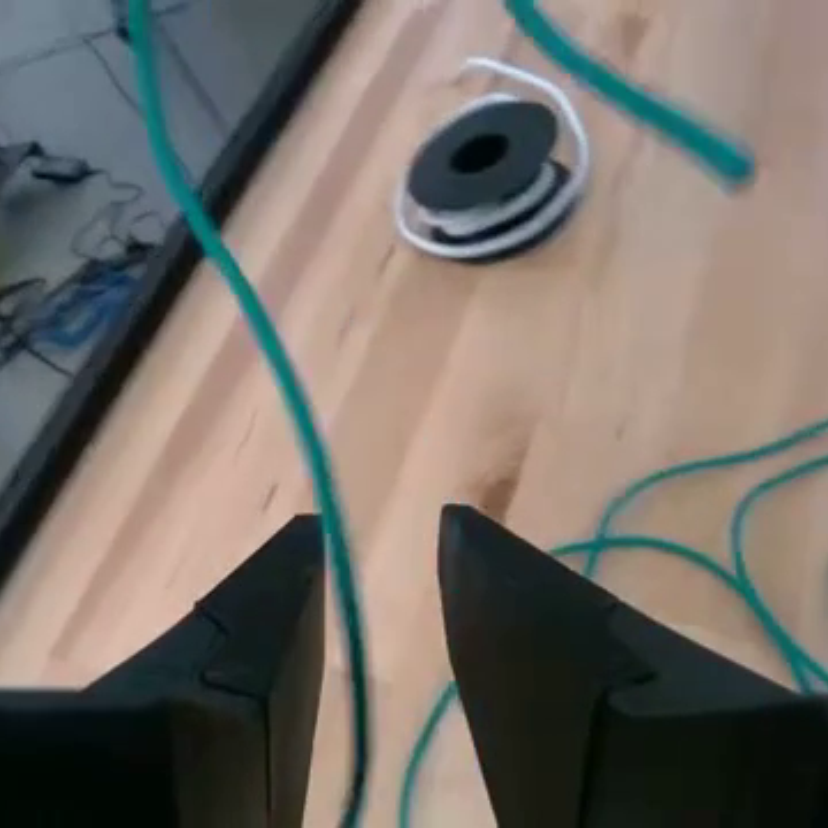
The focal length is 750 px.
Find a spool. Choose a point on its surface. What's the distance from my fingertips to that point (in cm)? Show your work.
Where the fingertips would meet: pixel (387, 551), depth ≈ 11.0 cm
Spool: pixel (488, 192), depth ≈ 30.3 cm
Ahead = object depth - fingertip depth = 30.3 - 11.0 = 19.3 cm
Right of the fingertips ≈ 5.9 cm
Down from the fingertips ≈ -11.2 cm
Distance = sqrt(ahead^2 + right^2 + down^2) = sqrt(19.3^2 + 5.9^2 + (-11.2)^2) = 23.1 cm
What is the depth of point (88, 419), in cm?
38.6
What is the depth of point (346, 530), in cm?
28.2
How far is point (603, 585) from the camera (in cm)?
22.6
